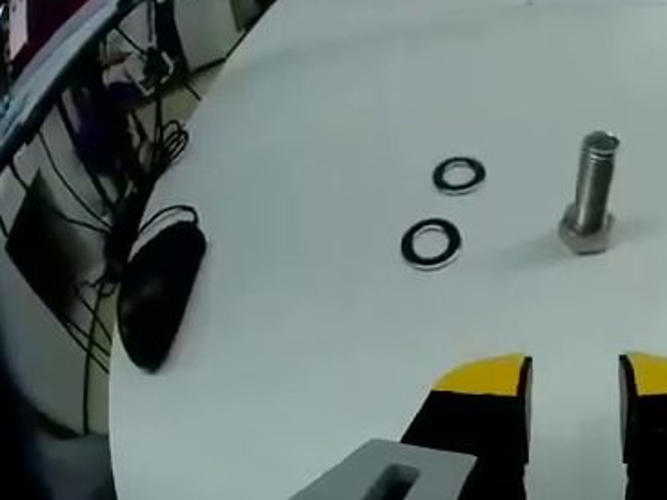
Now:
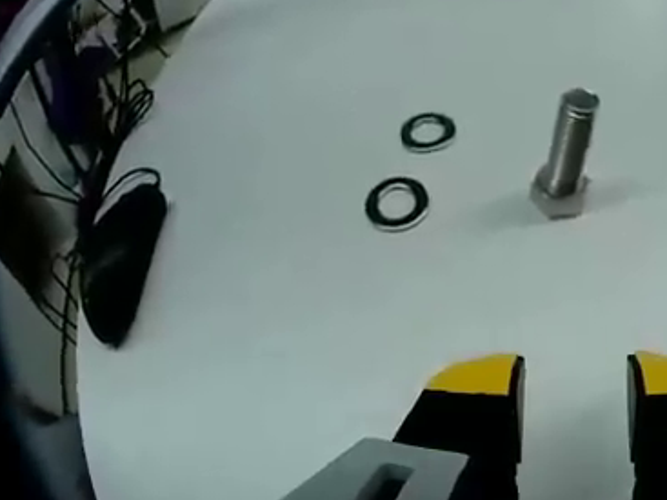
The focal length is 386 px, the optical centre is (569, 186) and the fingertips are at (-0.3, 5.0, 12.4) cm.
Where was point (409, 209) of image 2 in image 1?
[442, 249]
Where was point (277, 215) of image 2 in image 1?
[314, 254]
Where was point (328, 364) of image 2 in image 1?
[362, 393]
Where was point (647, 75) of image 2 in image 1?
out of view
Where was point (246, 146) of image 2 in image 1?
[281, 188]
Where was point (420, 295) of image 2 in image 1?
[454, 329]
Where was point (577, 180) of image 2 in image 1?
[602, 218]
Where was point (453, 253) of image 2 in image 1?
[486, 290]
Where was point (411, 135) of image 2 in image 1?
[443, 178]
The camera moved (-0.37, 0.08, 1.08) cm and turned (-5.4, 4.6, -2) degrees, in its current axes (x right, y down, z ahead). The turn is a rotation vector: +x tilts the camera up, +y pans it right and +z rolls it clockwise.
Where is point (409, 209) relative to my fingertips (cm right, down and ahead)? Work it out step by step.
Match in image 1: (442, 249)
Lens distortion: small
Corrected for the turn = (442, 249) rotated by (5.4, -4.6, 2) degrees = (407, 208)
Parallax in x = 407 - 409 = -2 px, too small to triangulate
Estimated depth ≈ 19.4 cm
Right of the camera ≈ -8.6 cm
Down from the camera ≈ 1.3 cm
From the fingertips = (right, down, depth) - fingertips = (-8.6, 1.3, 19.4) - (-0.3, 5.0, 12.4) = (-8.3, -3.7, 7.0) cm
Would closing now pinch that exact spot? no
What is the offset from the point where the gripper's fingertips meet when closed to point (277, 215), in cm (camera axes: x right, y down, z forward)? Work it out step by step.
Match in image 1: (314, 254)
Lens distortion: too large to triangulate
Estimated depth ≈ 17.2 cm
Right of the camera ≈ -16.6 cm
Down from the camera ≈ 1.7 cm
From the fingertips = (right, down, depth) - fingertips = (-16.6, 1.7, 17.2) - (-0.3, 5.0, 12.4) = (-16.3, -3.3, 4.8) cm
Would closing now pinch that exact spot? no
